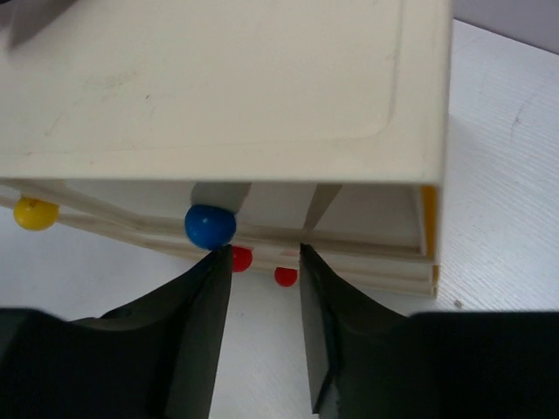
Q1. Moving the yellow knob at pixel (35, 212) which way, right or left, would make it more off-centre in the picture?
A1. left

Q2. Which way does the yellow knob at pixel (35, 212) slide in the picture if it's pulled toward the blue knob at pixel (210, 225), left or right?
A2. right

